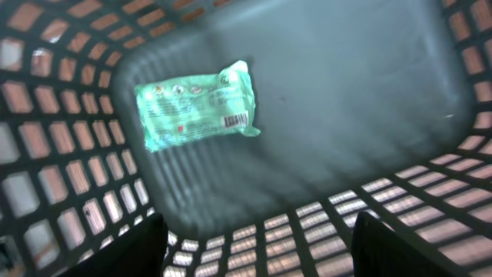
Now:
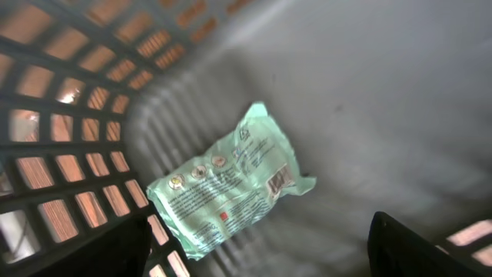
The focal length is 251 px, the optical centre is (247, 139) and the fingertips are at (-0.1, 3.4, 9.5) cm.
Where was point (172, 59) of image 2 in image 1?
[162, 32]
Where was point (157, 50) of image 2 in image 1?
[152, 23]
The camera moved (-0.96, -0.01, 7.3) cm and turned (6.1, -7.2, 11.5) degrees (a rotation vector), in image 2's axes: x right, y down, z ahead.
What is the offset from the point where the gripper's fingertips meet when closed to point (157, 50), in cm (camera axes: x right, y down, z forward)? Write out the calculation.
Match in image 1: (152, 23)
Lens distortion: small
Corrected for the turn = (152, 23) rotated by (-6.1, 7.2, -11.5) degrees = (173, 74)
Disparity in y = 74 − 50 = 24 px
Pixels from centre = 74 − 139 = -65 px
Depth = (focal length × move down − pixels from centre × move ahead) / disparity = (251 × (-0.01) − (-65) × 7.3) / 24 = (-2.51 − (-474.5)) / 24 = 471.99 / 24 = 19.7 cm
Right of the camera = (x − centre x) × depth / focal length = (157 − 247) × 19.7 / 251 = -7.1 cm
Down from the camera = (y − centre y) × depth / focal length = (50 − 139) × 19.7 / 251 = -7.0 cm
Offset = (right, down, depth) − fingertips = (-7.1, -7.0, 19.7) − (-0.1, 3.4, 9.5) = (-7.0, -10.4, 10.2) cm
Between the fingers? no
